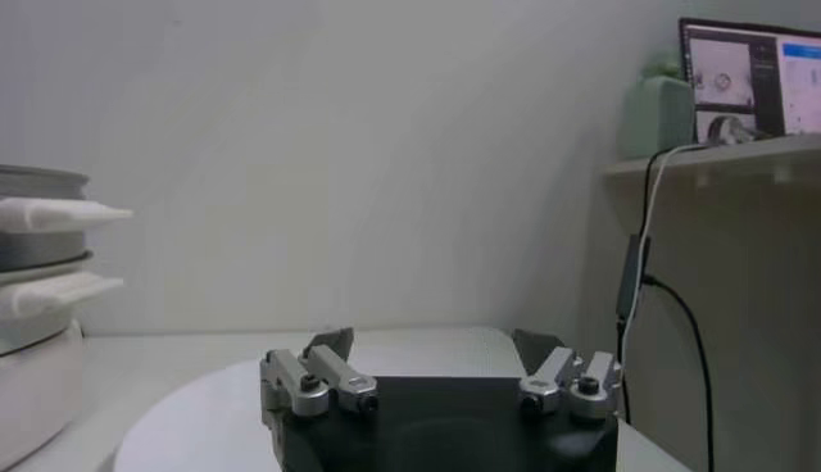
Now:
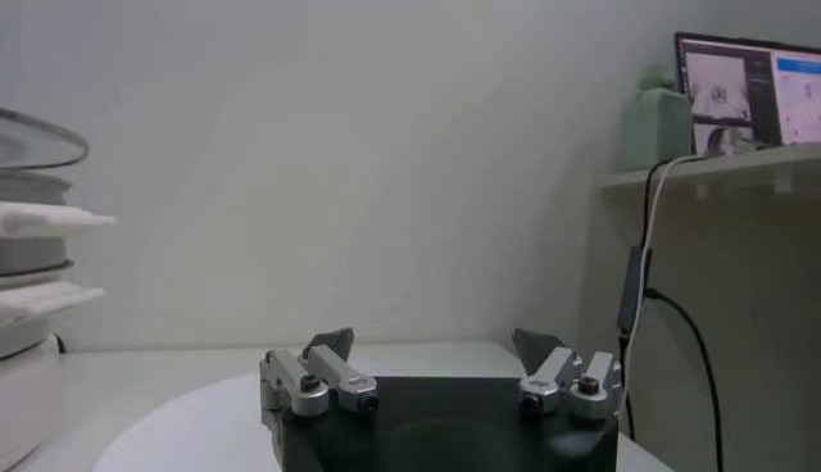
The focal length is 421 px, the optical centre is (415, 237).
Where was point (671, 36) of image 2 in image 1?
[676, 22]
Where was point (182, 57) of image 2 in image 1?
[188, 47]
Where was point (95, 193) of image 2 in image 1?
[107, 183]
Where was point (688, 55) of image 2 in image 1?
[692, 41]
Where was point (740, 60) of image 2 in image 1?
[745, 46]
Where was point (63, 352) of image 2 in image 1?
[84, 336]
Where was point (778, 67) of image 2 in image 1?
[783, 52]
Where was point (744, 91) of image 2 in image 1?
[748, 78]
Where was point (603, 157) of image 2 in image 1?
[605, 145]
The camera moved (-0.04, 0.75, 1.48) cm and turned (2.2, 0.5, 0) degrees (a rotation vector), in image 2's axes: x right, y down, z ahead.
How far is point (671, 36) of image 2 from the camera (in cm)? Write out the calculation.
In image 1: (676, 22)
Lens distortion: small
Corrected for the turn = (676, 22) rotated by (-2.2, -0.5, 0) degrees = (666, 43)
Shift in y = 43 - 36 = 7 px, too small to triangulate
Depth ≈ 79.4 cm
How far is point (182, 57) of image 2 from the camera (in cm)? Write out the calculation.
In image 1: (188, 47)
Lens distortion: small
Corrected for the turn = (188, 47) rotated by (-2.2, -0.5, 0) degrees = (187, 65)
Shift in y = 65 - 57 = 8 px, too small to triangulate
Depth ≈ 60.4 cm
